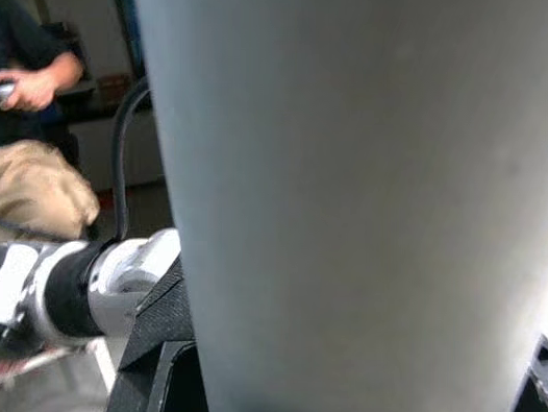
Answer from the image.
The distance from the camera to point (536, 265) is 5.9 cm.
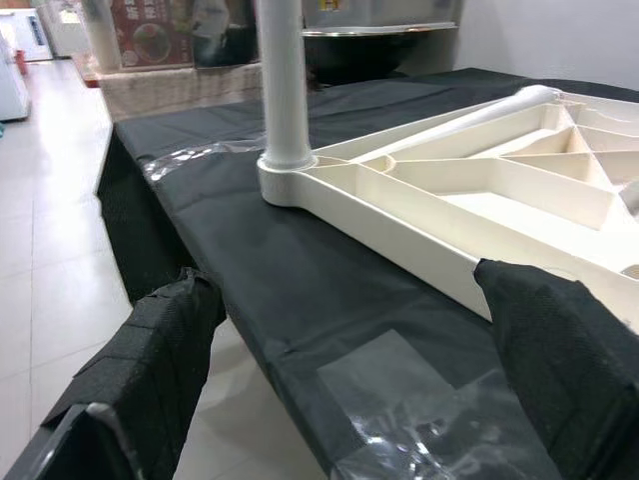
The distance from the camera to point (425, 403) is 20.3 cm.
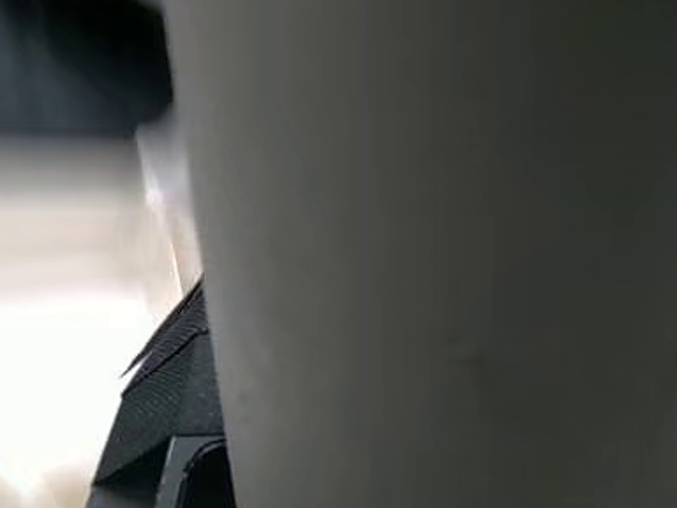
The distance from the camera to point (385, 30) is 4.5 cm.
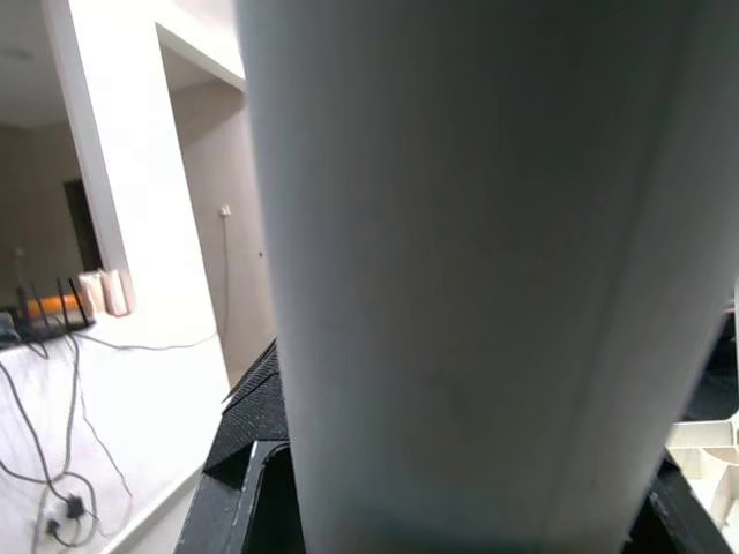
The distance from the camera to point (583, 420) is 5.7 cm.
